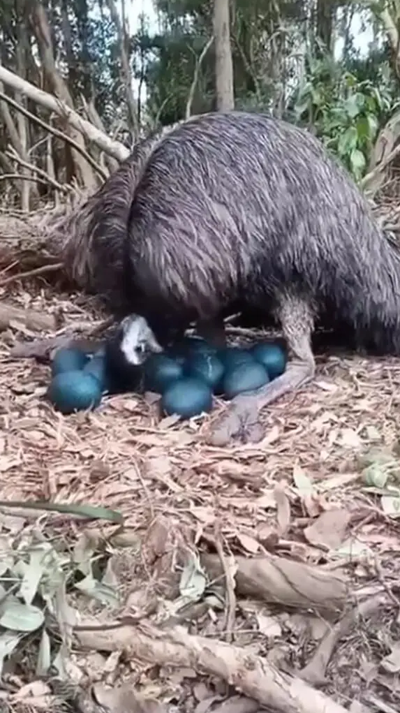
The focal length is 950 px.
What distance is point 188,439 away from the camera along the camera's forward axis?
2029 mm

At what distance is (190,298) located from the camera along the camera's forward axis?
2.28 m

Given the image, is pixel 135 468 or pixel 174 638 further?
pixel 135 468

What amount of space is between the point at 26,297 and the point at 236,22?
1.22 metres

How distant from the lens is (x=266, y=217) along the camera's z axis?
231 centimetres

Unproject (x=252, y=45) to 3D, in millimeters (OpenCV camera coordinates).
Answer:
(133, -791, 2401)

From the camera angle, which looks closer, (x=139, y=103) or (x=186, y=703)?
(x=186, y=703)

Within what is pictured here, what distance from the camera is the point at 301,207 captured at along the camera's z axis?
2.38 metres

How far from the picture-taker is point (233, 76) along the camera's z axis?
2.45 meters

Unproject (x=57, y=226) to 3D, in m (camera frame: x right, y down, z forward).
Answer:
(-0.46, -0.42, 3.08)

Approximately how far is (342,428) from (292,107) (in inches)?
39.5

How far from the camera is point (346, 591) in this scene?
4.75 ft

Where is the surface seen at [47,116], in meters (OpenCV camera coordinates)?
(-0.46, -0.72, 2.84)

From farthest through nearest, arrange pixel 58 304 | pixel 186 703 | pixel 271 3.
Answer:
pixel 58 304 > pixel 271 3 > pixel 186 703

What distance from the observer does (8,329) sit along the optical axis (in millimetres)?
2835

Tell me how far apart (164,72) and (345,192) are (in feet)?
1.84

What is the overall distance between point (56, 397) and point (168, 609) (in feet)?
2.80

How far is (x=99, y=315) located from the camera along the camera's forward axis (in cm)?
298

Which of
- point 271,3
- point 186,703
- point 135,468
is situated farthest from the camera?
point 271,3

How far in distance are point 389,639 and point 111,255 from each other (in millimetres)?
1226

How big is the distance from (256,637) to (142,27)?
58.7 inches

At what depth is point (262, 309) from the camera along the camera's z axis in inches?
97.3

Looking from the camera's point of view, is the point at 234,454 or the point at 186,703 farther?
the point at 234,454
